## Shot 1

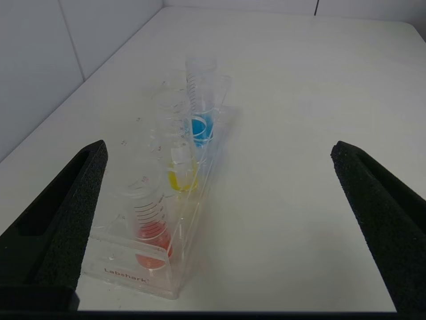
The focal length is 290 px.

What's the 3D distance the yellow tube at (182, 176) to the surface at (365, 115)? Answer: 11.6 in
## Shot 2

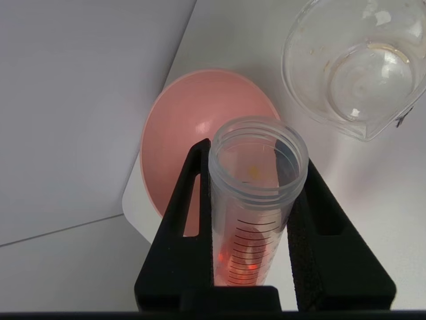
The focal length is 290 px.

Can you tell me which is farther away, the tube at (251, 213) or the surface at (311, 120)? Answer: the surface at (311, 120)
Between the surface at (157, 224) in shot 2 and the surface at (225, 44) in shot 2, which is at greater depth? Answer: the surface at (157, 224) in shot 2
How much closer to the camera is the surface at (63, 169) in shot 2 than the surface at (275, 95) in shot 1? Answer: 5.4 in
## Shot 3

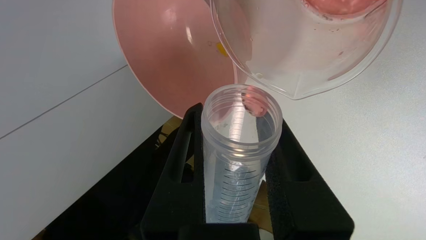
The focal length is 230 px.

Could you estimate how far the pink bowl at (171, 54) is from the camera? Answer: 11.2 in
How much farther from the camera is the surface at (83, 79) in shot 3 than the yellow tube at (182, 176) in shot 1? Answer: 3.0 in
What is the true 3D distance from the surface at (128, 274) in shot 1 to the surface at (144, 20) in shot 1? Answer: 23.8 in
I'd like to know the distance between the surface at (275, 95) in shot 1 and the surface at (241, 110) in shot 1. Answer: 2.8 in
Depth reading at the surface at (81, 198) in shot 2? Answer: 14.2 in
